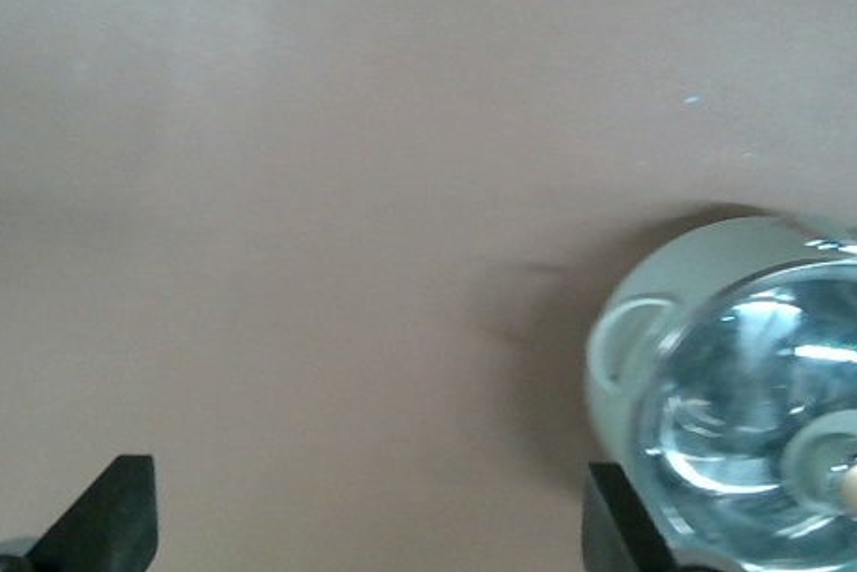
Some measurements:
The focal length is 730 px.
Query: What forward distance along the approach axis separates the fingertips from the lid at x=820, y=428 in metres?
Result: about 0.259 m
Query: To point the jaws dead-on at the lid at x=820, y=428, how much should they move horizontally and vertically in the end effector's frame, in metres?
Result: 0.250 m right, 0.082 m down
